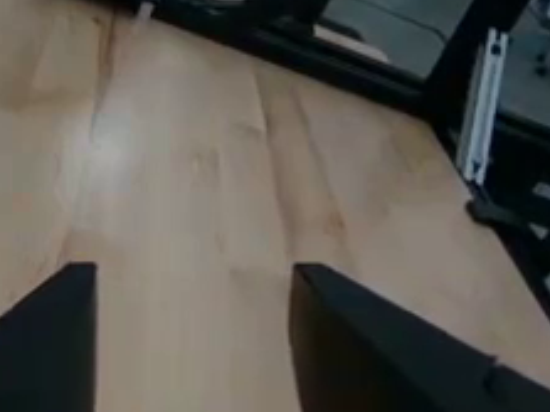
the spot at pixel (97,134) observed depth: 52 centimetres
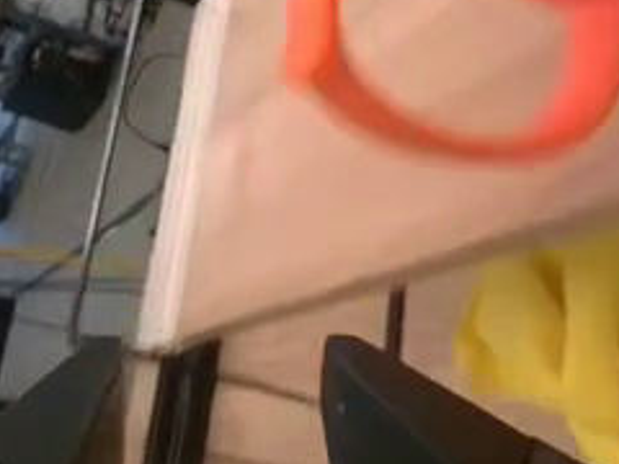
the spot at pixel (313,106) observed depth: 30 centimetres
